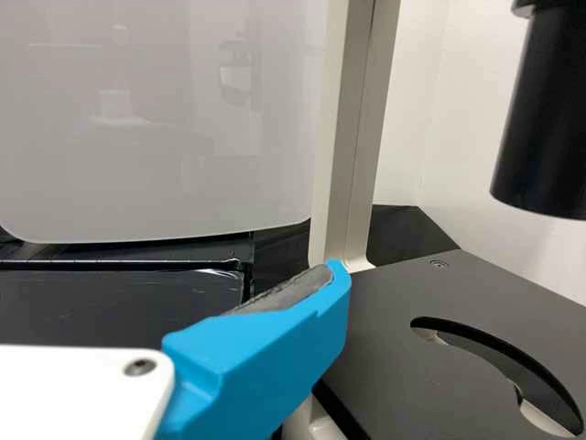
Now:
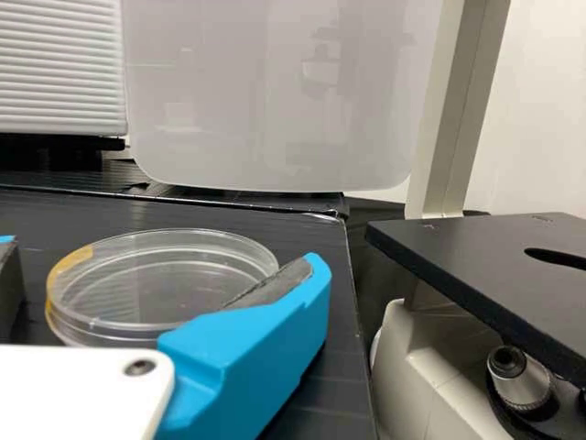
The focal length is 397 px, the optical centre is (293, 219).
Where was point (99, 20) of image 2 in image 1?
out of view
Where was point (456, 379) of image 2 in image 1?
out of view
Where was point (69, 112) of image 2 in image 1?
out of view
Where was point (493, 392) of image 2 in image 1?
out of view
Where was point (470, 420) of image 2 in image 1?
out of view
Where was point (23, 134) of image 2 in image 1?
out of view
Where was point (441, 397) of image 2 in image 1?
out of view
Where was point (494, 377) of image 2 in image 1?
out of view
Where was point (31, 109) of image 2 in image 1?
out of view
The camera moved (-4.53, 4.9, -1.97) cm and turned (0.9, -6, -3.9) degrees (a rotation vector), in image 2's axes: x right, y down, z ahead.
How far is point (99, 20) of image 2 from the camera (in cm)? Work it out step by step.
Match in image 1: out of view, so can't triangulate
Estimated depth ≈ 42.1 cm
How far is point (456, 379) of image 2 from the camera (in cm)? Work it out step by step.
Match in image 1: out of view, so can't triangulate
Estimated depth ≈ 22.3 cm
